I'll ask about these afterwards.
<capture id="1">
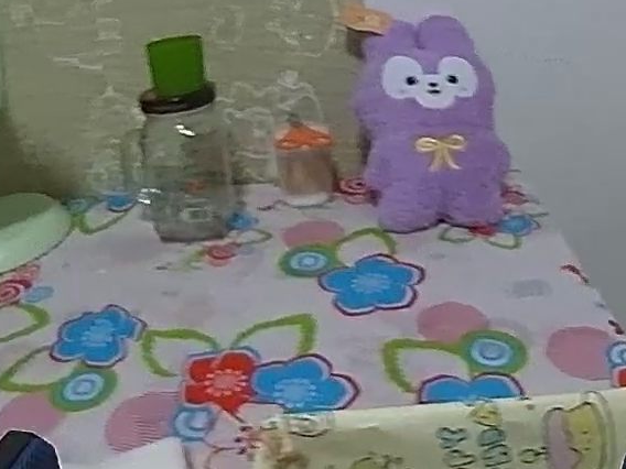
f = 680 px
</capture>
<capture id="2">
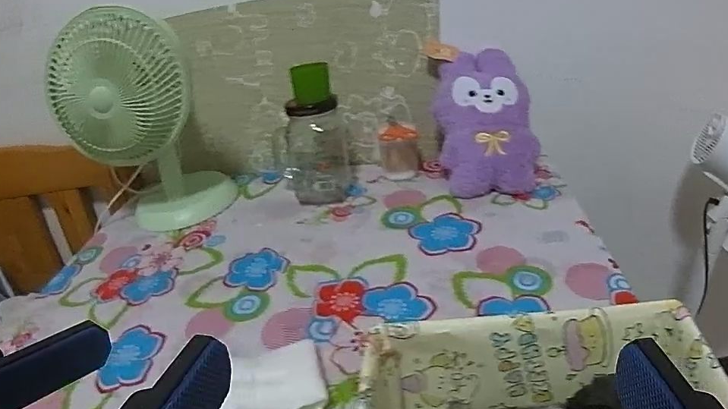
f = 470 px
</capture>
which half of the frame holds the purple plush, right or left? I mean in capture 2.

right

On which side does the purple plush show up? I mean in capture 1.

right

